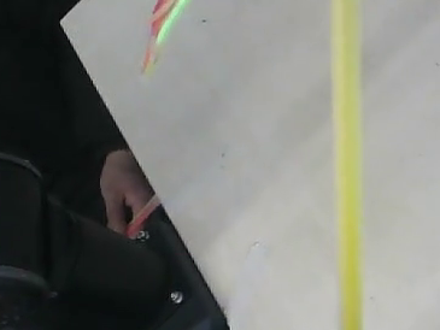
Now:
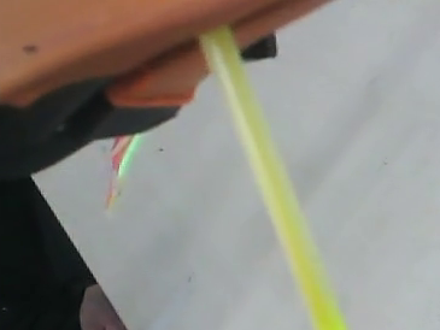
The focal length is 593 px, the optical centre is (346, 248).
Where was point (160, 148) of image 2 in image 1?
[205, 20]
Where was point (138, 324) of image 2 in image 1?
[167, 187]
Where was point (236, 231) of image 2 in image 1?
[277, 114]
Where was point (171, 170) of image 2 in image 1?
[214, 43]
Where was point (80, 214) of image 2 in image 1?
[114, 76]
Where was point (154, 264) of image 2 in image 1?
[189, 134]
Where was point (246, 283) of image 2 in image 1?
[281, 165]
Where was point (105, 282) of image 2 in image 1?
[136, 148]
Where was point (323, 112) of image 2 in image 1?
[381, 5]
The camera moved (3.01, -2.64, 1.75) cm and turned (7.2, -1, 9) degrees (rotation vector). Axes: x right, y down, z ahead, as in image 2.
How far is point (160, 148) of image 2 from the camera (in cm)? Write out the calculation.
Match in image 1: (205, 20)
Lens distortion: small
Corrected for the turn = (205, 20) rotated by (-7.2, 1, -9) degrees = (194, 125)
Disparity in x = 194 - 160 = 34 px
Pixels from centre = 194 - 346 = -152 px
Depth = (focal length × move right - pixels from centre × move ahead) / disparity = (593 × 3.01 - (-152) × 1.75) / 34 = (1784.93 - (-266)) / 34 = 2050.93 / 34 = 60.3 cm
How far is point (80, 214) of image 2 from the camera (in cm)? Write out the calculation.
Match in image 1: (114, 76)
Lens distortion: small
Corrected for the turn = (114, 76) rotated by (-7.2, 1, -9) degrees = (114, 191)
Disparity in x = 114 - 80 = 34 px
Pixels from centre = 114 - 346 = -232 px
Depth = (focal length × move right - pixels from centre × move ahead) / disparity = (593 × 3.01 - (-232) × 1.75) / 34 = (1784.93 - (-406)) / 34 = 2190.93 / 34 = 64.4 cm
